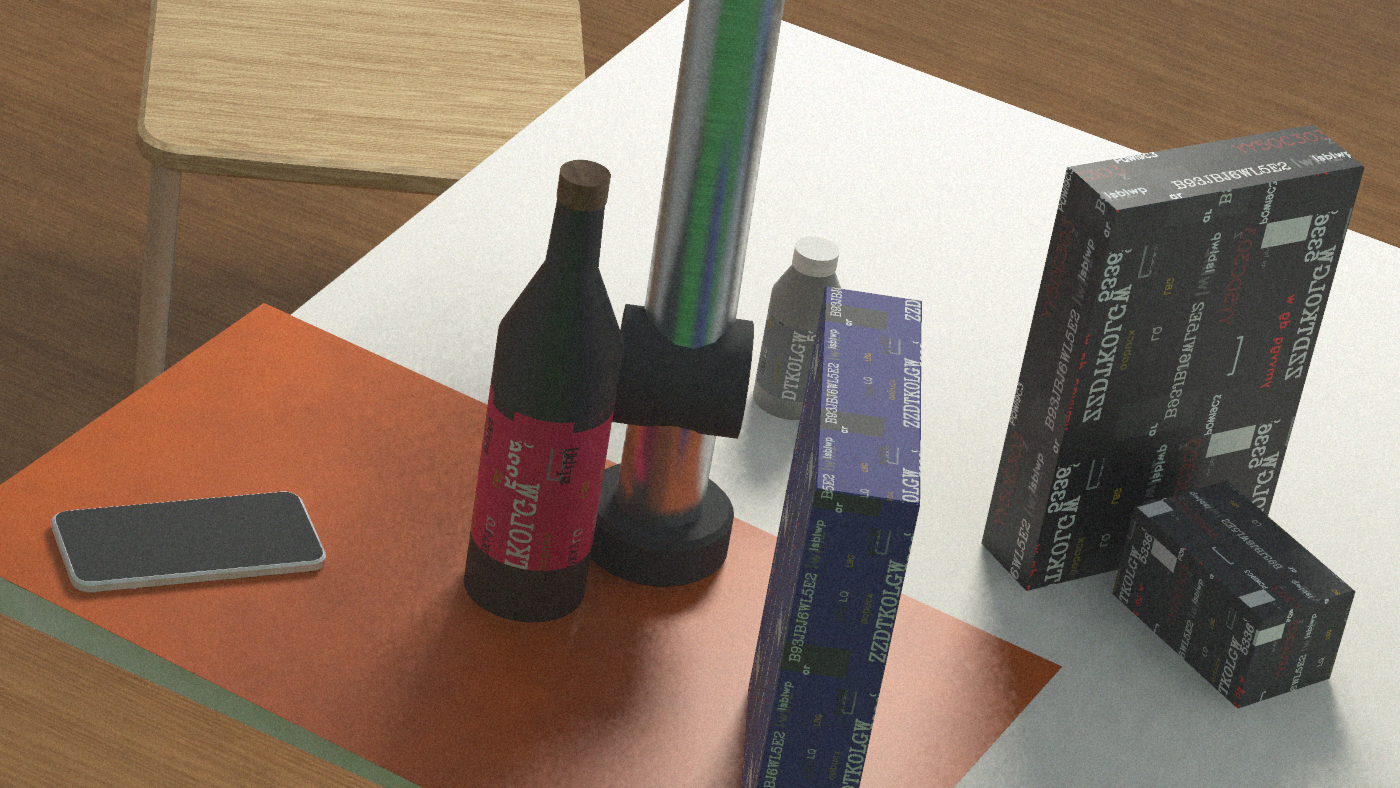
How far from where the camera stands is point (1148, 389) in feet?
8.033

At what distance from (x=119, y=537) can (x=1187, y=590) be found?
0.667m

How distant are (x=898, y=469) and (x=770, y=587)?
0.254 meters

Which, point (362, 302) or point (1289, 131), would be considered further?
point (362, 302)

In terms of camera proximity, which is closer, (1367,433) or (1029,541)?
(1029,541)

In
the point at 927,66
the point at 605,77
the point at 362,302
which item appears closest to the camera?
the point at 362,302

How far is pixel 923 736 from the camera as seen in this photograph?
2358mm

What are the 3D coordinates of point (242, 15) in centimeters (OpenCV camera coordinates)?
(-46.2, -38.2, 392.6)

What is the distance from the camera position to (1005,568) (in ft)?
8.254

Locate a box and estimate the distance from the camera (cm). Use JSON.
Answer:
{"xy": [1167, 340], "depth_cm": 243.1}

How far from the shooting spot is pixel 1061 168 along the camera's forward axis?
2.967 metres

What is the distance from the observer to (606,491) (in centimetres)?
246.3

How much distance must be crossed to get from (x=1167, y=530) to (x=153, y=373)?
63.95 inches

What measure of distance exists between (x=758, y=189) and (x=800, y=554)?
828 mm

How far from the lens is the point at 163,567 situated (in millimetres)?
2375

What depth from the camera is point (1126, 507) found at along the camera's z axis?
2.503m

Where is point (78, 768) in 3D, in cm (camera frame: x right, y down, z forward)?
(-58.1, 35.0, 363.3)

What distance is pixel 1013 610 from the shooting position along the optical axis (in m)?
2.481
